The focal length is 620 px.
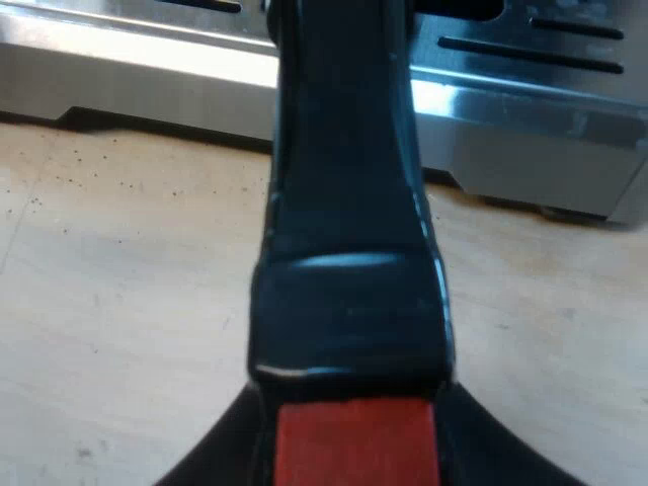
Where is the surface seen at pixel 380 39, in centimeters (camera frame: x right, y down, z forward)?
(0.8, -3.5, 10.0)

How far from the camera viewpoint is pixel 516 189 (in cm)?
24.6

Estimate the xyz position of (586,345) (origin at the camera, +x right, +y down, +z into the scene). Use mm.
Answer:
(101, 37, 249)

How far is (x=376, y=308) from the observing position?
79 millimetres

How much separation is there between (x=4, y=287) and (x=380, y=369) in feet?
0.737

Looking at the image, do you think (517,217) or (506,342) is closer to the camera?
(506,342)

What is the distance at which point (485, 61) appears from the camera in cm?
23.1

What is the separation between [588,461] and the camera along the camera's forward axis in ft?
0.759

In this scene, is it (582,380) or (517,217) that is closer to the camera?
(582,380)

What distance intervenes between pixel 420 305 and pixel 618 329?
20.2 cm

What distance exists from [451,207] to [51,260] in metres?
0.171

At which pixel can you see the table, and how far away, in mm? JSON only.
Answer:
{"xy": [123, 305], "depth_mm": 251}

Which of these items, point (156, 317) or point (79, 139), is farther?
point (79, 139)

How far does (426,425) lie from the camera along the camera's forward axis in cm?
7.6

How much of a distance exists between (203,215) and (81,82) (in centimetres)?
7.0

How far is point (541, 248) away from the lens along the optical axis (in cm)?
26.5

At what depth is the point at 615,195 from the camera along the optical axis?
23.7 centimetres

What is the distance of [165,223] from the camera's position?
266 millimetres
